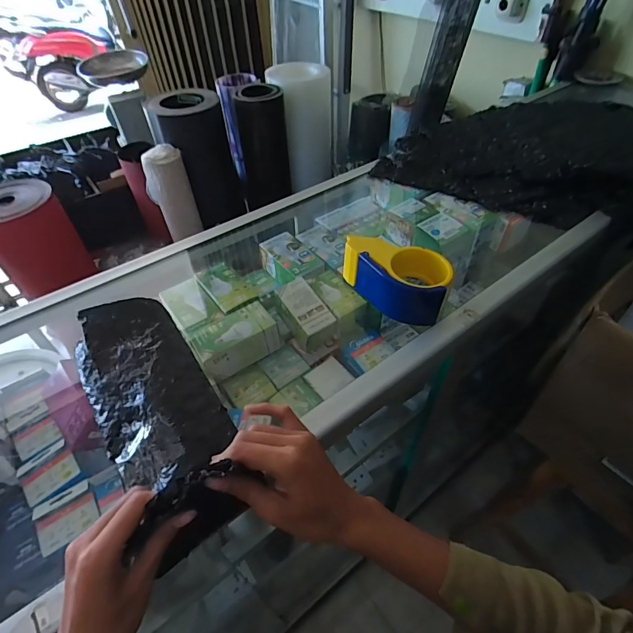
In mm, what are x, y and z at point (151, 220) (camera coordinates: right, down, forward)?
(-652, -378, 1537)

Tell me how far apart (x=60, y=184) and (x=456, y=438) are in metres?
1.705

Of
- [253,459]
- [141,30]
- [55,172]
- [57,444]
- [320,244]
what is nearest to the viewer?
[253,459]

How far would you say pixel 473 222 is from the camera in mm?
651

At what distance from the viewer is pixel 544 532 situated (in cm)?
107.9

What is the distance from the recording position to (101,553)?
0.244 metres

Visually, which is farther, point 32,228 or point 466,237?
point 32,228

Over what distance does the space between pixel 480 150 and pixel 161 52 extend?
216.3 cm

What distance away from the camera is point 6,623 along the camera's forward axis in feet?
0.954

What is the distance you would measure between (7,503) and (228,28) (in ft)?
8.949

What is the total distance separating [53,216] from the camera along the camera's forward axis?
1.316 meters

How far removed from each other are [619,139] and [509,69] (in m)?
0.770

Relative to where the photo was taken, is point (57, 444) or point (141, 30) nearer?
point (57, 444)

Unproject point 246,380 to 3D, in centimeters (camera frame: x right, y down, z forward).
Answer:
(-10.6, 9.7, 58.8)

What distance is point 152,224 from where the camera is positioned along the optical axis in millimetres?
1545

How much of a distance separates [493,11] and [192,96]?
1.059 m

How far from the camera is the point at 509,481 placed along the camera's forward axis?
1.392m

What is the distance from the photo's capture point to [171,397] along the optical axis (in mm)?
345

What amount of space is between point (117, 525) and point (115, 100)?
6.275 ft

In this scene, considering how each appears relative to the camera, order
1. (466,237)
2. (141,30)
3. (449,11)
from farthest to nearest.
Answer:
(141,30)
(449,11)
(466,237)

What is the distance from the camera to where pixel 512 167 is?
0.724m

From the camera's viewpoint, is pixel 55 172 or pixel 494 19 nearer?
pixel 494 19

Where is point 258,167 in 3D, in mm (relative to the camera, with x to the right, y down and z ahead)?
(-222, -573, 1490)
